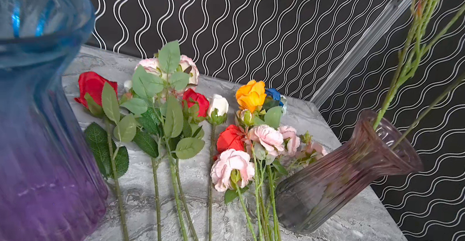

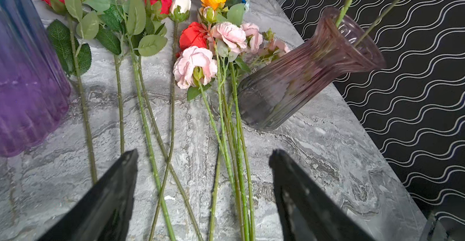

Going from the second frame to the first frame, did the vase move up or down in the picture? down
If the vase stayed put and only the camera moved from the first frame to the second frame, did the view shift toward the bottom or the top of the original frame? the bottom
